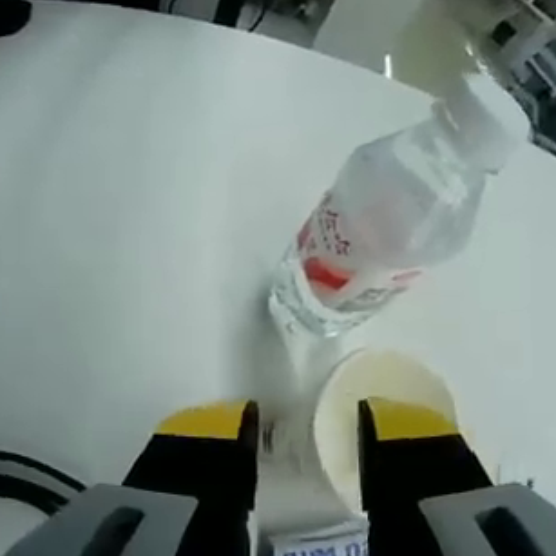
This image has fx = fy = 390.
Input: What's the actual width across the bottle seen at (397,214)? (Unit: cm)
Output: The bottle seen at (397,214): about 5.5 centimeters.
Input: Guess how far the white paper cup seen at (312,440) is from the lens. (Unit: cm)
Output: The camera is 12.3 centimeters from the white paper cup seen at (312,440).
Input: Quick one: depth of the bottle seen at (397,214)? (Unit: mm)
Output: The camera is 139 millimeters from the bottle seen at (397,214).
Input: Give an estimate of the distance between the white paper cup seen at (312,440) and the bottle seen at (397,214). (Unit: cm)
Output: My estimate is 8.8 centimeters.
